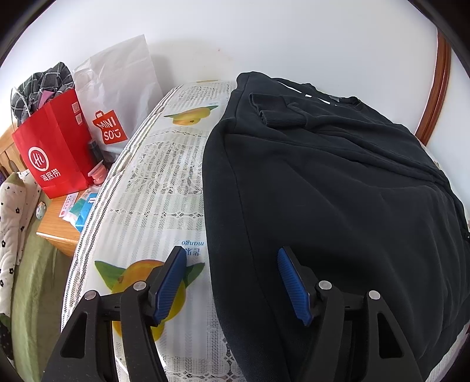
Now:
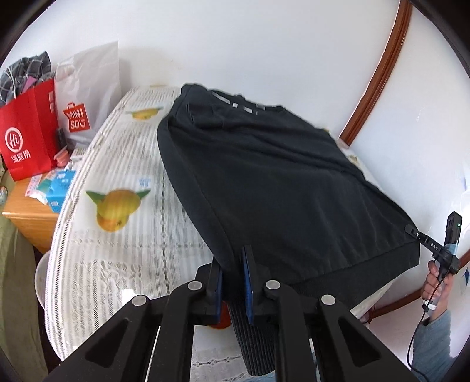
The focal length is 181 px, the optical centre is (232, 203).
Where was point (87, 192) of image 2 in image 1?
[97, 259]
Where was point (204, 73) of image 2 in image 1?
[263, 62]
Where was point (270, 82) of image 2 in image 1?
[342, 71]
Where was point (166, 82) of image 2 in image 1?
[217, 76]
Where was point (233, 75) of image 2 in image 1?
[299, 63]
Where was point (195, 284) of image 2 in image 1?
on the gripper
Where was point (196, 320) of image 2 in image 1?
on the gripper
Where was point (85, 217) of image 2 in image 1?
hidden
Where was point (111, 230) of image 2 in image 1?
hidden
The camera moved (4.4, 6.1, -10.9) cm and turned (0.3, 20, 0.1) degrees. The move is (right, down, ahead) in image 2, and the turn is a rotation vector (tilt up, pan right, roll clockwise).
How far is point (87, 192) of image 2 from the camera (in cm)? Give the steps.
Same point in image 1: (97, 259)
Lens distortion: too large to triangulate
Depth by eye ≈ 17.6 cm
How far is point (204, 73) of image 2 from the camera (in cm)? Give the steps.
Same point in image 1: (263, 62)
Lens distortion: too large to triangulate
Depth by eye ≈ 47.9 cm
